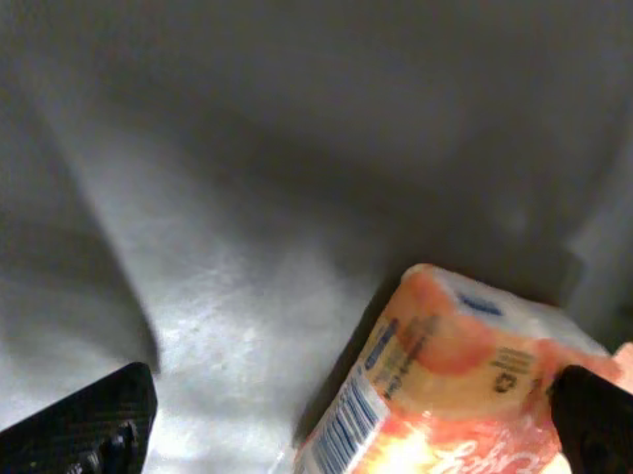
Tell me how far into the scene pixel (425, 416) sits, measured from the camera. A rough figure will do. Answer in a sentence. It's roughly 8 centimeters from the lens.
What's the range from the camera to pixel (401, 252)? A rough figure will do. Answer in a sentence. That's 10 centimeters.
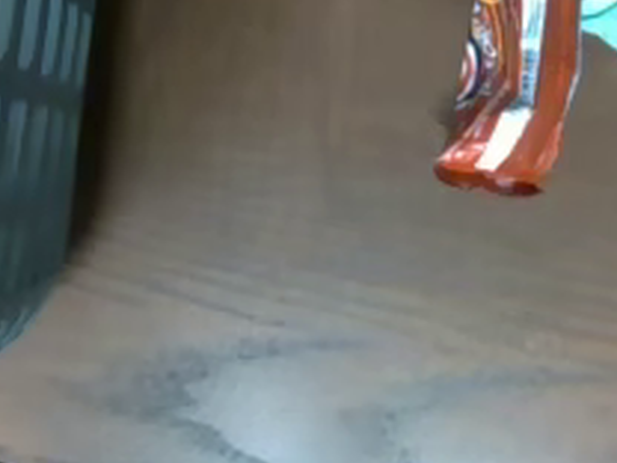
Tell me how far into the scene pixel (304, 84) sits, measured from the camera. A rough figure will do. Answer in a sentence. It's roughly 41 centimeters from the lens.
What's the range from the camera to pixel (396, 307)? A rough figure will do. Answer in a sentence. That's 41 centimeters.
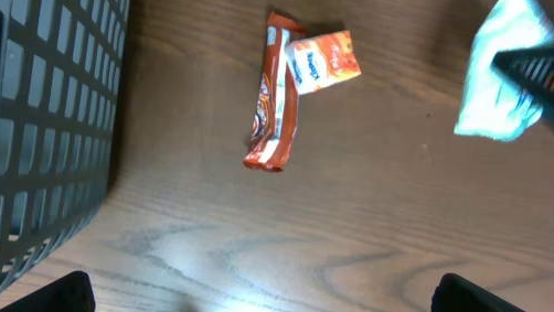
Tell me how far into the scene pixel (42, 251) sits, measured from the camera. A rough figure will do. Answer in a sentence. It's roughly 22 centimeters from the lens.
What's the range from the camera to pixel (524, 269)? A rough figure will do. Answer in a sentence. That's 44 centimeters.
